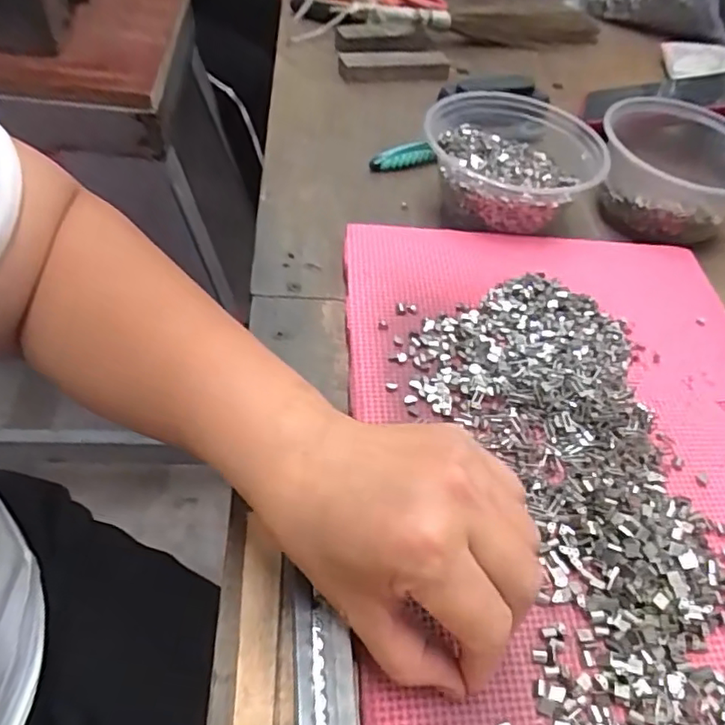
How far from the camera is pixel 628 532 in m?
0.265

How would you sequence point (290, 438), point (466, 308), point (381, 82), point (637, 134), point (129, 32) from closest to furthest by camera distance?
point (290, 438), point (466, 308), point (637, 134), point (381, 82), point (129, 32)

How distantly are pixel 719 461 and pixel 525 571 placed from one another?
0.612 ft

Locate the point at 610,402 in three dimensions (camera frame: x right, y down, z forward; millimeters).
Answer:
(139, 23, 318)

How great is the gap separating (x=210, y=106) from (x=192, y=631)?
2.564ft

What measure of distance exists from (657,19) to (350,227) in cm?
62.5

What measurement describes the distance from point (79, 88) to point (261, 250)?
1.112ft

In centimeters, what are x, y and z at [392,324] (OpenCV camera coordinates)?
(2.0, -2.1, 36.9)

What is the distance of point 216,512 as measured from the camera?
1083 mm

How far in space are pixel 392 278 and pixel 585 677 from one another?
0.259 metres

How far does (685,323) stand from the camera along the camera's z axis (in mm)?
386

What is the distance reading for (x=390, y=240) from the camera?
0.427 meters

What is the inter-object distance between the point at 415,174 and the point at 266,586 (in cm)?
36.0

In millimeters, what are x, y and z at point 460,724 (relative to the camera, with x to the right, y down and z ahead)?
(39, 143, 216)

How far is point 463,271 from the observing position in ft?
1.326

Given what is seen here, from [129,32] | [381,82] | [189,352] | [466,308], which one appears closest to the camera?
[189,352]

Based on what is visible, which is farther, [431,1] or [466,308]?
[431,1]

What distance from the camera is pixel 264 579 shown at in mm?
269

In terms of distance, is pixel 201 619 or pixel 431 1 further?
pixel 431 1

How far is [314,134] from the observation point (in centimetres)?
53.7

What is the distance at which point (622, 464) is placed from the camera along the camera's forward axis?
29.5 cm

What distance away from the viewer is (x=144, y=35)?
28.43 inches

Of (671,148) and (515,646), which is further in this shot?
(671,148)
